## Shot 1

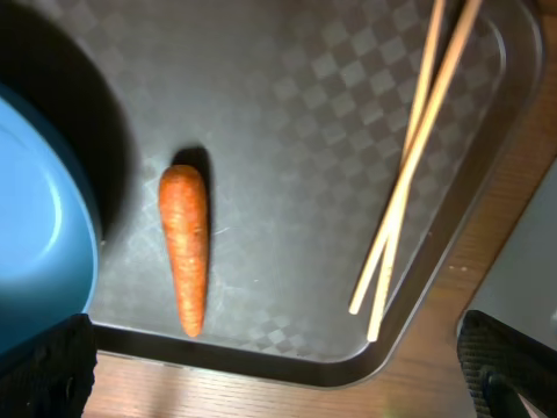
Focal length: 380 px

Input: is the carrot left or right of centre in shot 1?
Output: left
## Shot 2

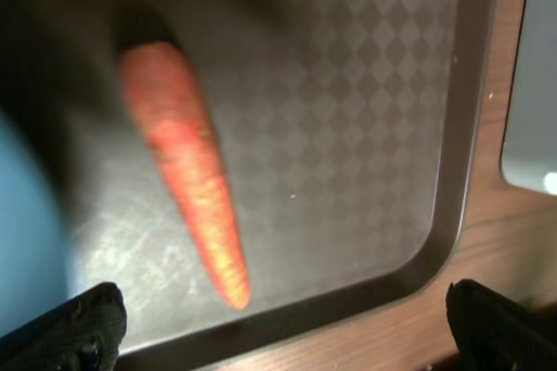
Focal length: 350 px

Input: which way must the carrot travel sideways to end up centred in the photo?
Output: right
